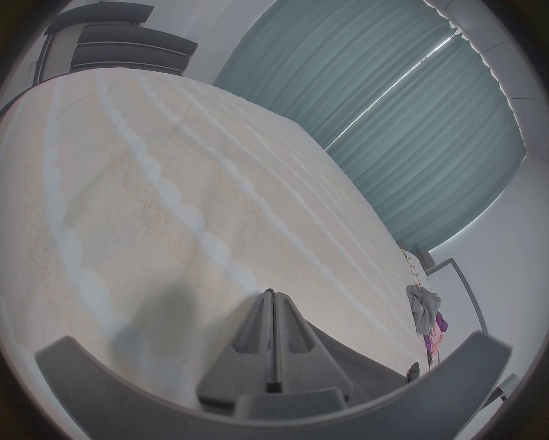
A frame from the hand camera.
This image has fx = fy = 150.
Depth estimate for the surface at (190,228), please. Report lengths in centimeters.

Roughly 9.7 centimeters from the viewpoint.

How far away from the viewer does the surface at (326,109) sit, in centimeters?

120.4 centimeters or so.

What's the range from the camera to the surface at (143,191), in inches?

Depth: 3.3 inches.

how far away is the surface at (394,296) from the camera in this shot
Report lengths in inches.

Estimated at 12.4 inches.

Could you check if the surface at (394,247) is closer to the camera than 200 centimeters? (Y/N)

Y

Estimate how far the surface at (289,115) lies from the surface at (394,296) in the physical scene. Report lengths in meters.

roughly 1.703 meters

